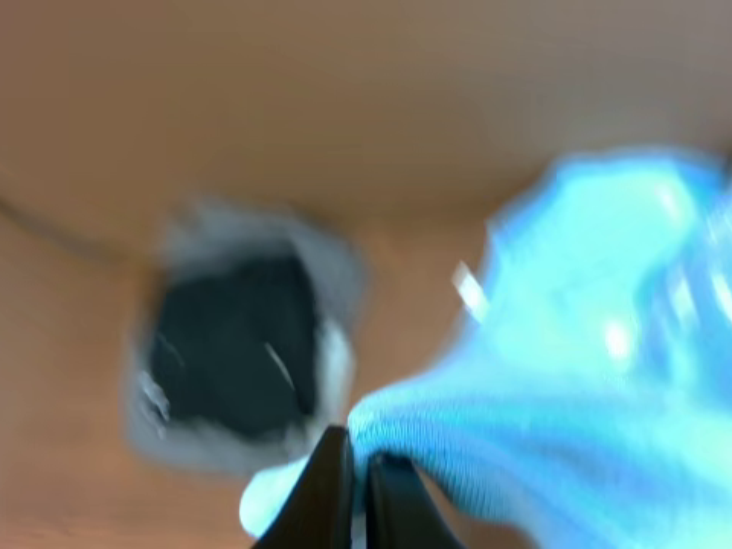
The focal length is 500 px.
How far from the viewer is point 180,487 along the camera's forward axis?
56.7cm

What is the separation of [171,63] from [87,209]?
0.32m

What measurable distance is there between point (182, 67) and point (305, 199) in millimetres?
211

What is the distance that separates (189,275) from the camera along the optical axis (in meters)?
0.56

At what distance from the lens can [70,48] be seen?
0.40m

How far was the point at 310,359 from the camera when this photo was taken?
1.673 feet

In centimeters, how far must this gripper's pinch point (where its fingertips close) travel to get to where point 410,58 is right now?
37.3

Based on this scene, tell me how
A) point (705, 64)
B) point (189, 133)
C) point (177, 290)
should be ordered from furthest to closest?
point (177, 290), point (189, 133), point (705, 64)

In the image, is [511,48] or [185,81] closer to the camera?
[511,48]

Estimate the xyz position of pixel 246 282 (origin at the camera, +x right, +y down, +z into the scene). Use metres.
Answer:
(-0.129, 0.009, 0.533)

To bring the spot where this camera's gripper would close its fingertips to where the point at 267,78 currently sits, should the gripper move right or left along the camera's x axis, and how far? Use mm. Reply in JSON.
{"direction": "left", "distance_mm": 84}

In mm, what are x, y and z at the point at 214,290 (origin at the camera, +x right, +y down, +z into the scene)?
(-166, 18, 539)

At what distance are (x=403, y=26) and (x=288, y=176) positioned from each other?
8.83 inches

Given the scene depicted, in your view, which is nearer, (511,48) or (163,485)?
(511,48)

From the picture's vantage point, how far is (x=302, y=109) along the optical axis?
0.46 metres

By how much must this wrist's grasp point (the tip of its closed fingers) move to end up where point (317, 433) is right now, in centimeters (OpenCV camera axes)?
(-5.1, 14.1, 44.8)

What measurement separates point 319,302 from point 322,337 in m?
0.04

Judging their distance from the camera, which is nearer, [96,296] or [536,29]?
[536,29]

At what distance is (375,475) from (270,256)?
0.48 metres

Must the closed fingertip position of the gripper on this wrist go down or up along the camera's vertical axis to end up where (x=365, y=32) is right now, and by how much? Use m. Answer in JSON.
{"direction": "up", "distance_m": 0.221}

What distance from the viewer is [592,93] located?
43.0 cm

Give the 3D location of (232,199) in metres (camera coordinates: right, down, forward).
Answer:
(-0.162, -0.091, 0.599)

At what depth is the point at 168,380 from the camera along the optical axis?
529mm

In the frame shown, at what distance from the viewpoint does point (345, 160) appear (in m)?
0.53

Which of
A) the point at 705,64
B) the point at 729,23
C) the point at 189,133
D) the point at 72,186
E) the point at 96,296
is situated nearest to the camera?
the point at 729,23

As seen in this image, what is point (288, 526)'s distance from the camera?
0.193 ft

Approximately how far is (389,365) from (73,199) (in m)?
0.45
